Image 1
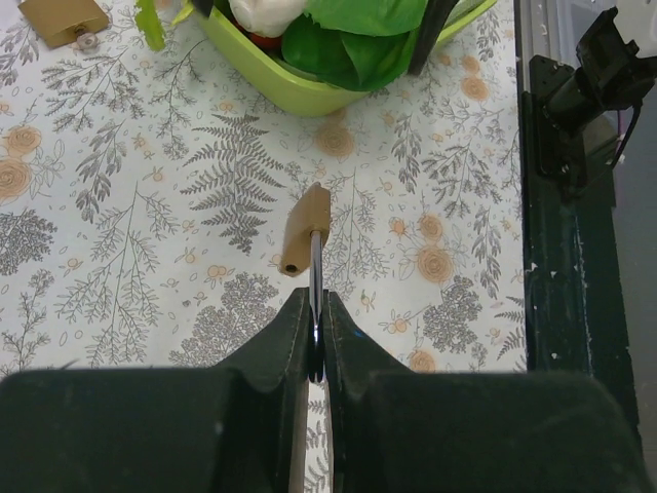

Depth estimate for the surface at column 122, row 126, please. 15.5 in
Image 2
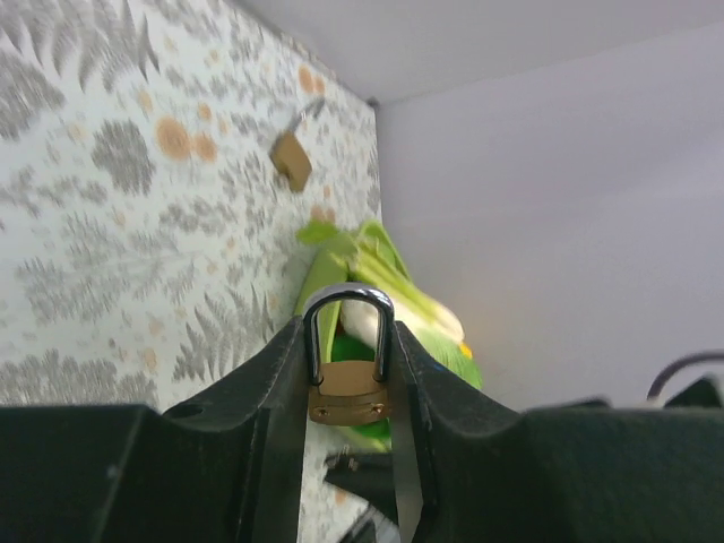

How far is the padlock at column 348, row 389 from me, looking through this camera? 5.7 in
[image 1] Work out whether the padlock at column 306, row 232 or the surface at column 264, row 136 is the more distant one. the surface at column 264, row 136
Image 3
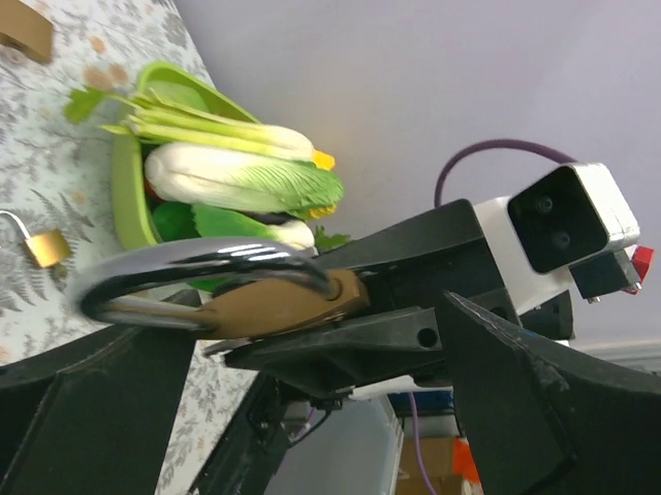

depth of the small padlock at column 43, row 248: 15.4 in
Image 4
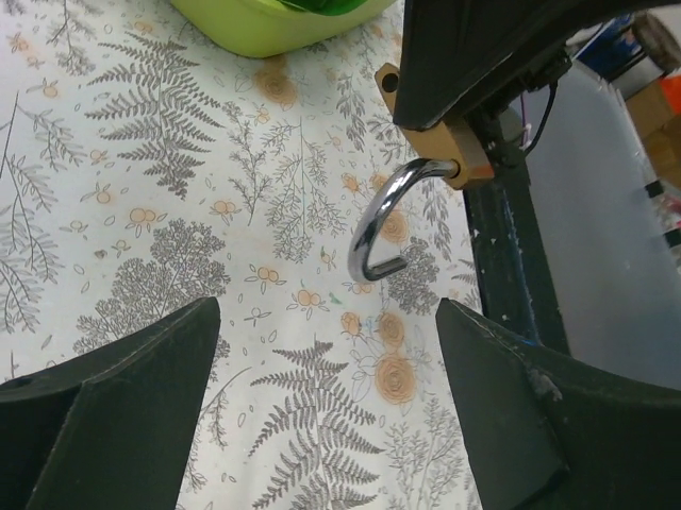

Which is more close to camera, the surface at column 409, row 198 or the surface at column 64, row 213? the surface at column 64, row 213
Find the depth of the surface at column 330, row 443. 11.3 in
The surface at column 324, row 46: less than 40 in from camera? yes
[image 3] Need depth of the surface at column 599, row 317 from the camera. 31.2 in
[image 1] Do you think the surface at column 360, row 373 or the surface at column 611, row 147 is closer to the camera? the surface at column 360, row 373
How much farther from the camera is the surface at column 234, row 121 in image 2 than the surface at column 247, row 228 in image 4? 6.9 in
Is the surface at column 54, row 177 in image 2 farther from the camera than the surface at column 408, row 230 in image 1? no
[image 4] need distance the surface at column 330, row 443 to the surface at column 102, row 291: 7.1 in
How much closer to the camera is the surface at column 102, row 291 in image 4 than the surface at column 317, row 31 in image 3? 16.2 in
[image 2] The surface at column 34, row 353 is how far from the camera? 11.7 in
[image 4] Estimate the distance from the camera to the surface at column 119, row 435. 3.2 in
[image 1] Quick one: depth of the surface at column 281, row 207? 15.9 in
